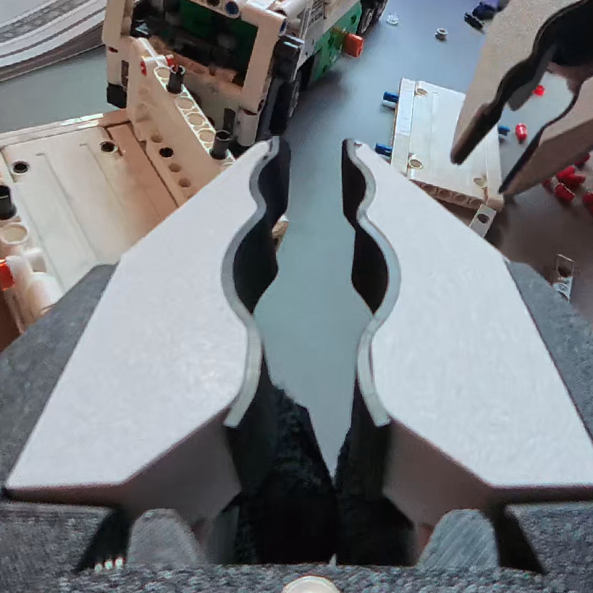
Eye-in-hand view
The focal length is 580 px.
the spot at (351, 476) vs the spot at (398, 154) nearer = The spot at (351, 476).
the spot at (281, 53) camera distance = 8.1 inches.
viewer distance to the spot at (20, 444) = 2.8 inches.
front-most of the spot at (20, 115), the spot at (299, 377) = The spot at (299, 377).
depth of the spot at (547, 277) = 9.9 inches.
